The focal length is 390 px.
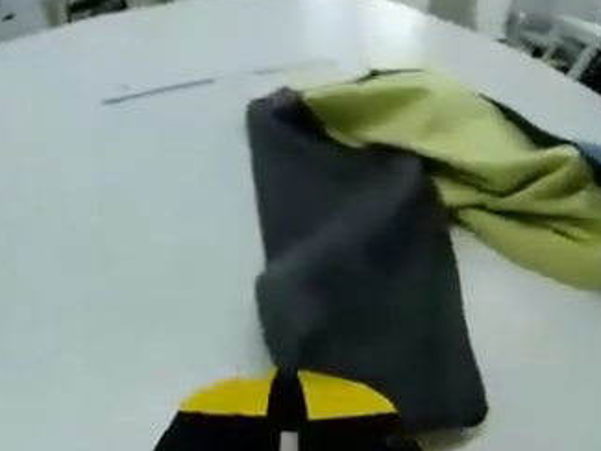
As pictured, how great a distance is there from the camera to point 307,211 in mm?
234

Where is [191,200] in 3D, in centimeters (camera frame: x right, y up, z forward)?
(-7.3, 1.7, 25.7)

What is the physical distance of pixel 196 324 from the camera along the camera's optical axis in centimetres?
18.5

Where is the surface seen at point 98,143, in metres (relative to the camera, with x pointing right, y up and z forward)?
(-0.180, 0.072, 0.312)

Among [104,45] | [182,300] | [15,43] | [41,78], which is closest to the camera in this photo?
[182,300]

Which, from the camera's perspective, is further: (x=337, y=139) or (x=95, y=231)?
(x=337, y=139)

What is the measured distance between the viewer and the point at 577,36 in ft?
5.054

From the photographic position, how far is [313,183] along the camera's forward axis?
256 mm

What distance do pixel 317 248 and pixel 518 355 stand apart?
0.121m

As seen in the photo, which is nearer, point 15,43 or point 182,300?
point 182,300

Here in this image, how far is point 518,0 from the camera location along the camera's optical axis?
131.69 inches

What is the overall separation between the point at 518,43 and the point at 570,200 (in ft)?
10.989

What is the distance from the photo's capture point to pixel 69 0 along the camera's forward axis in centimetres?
345.8

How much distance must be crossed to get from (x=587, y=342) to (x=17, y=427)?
0.300m

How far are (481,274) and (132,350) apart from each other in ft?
0.644

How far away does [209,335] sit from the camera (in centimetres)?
18.1

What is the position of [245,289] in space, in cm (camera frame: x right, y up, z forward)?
(-2.9, -3.4, 20.3)

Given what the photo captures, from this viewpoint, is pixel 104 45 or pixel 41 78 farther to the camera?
pixel 104 45

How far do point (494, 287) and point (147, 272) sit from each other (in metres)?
0.200

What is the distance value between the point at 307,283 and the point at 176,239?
0.325 ft

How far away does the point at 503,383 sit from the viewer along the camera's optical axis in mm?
162

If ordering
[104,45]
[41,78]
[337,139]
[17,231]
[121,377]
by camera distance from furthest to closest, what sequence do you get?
[104,45] → [41,78] → [337,139] → [17,231] → [121,377]

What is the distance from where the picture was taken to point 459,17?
3.326 m
